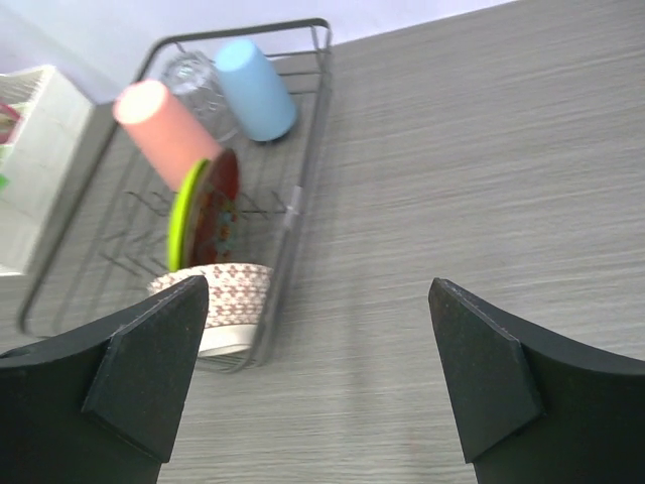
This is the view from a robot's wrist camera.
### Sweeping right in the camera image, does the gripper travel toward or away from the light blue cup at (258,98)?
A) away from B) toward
A)

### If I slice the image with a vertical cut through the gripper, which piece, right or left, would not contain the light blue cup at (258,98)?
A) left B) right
B)

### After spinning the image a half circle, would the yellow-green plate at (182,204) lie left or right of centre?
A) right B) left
A)

